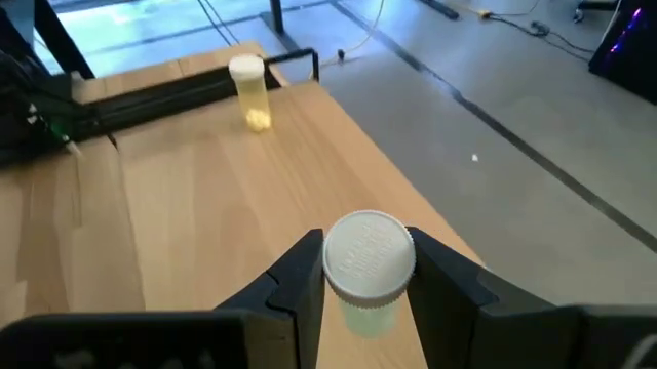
farther from camera: the green medicine bottle at pixel (366, 269) than the shelf at pixel (205, 195)? Reply YES or NO.
Answer: NO.
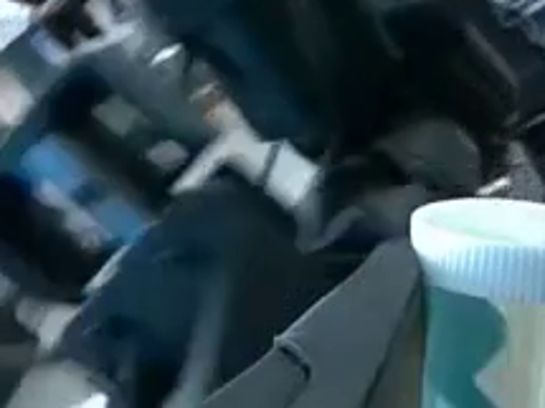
farther from camera: the surface at (536, 143) than the surface at (447, 274)? Reply YES or NO.
Answer: YES.
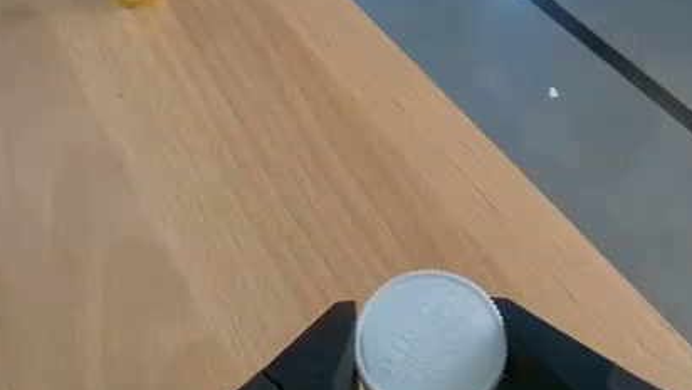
farther from camera: the surface at (289, 49) than the surface at (664, 242)? Reply YES or NO.
Answer: NO.
